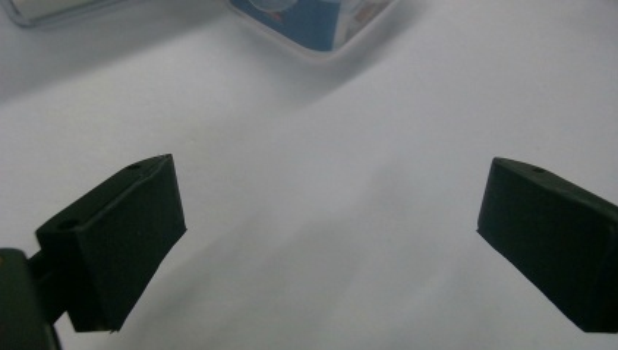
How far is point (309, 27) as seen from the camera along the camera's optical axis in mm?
162

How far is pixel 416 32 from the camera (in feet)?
0.676

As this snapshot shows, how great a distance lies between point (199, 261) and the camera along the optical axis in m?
0.118

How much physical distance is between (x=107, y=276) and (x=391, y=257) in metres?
0.100

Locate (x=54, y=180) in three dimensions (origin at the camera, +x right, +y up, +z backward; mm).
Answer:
(-102, -2, -127)

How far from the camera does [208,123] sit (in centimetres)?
15.0

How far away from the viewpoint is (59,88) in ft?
0.494

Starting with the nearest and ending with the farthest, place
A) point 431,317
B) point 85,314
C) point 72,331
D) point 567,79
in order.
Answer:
point 85,314 < point 72,331 < point 431,317 < point 567,79

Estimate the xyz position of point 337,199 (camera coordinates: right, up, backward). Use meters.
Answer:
(0.012, -0.011, -0.138)

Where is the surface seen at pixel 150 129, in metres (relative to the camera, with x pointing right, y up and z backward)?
(-0.073, 0.021, -0.145)

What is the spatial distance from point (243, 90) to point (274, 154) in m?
0.043

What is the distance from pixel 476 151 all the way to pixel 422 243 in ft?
0.207

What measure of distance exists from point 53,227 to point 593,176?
22.1cm

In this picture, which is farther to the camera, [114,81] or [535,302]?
[114,81]

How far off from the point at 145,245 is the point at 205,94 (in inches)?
4.08

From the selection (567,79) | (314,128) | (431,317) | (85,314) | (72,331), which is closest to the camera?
(85,314)

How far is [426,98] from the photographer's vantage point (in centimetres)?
17.6

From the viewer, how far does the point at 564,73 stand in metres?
0.203

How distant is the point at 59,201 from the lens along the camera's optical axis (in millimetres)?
123

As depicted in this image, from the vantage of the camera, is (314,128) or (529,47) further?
(529,47)

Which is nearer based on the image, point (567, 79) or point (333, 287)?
point (333, 287)

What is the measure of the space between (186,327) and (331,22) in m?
0.146

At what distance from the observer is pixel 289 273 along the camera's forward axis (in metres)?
0.120
